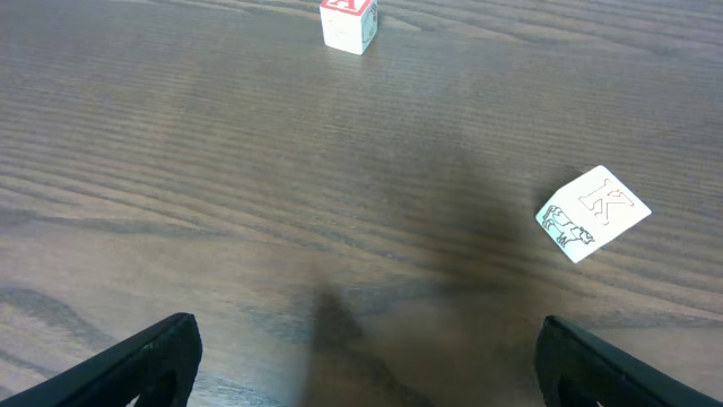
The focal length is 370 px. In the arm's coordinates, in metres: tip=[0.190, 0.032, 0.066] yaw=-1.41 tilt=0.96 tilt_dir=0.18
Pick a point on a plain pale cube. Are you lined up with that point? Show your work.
Plain pale cube: pixel (350, 20)
Where the gripper would land, going straight down: (365, 364)
Error right in the picture ≈ -0.010 m
Error up in the picture ≈ 0.203 m
Picture right, in the arm's axes = (cos(yaw), sin(yaw)) = (cos(-1.41), sin(-1.41)) = (0.160, -0.987)
Picture up, in the arm's axes = (-sin(yaw), cos(yaw)) = (0.987, 0.160)
Move = error right · picture right + error up · picture up = -0.010 · (0.160, -0.987) + 0.203 · (0.987, 0.160) = (0.199, 0.042) m
Target = tip + move = (0.190, 0.032) + (0.199, 0.042) = (0.389, 0.074) m
Distance to move = √(0.199² + 0.042²) = 0.203 m
Lined up (within 0.02 m)? 0.203 ≥ 0.02, so no
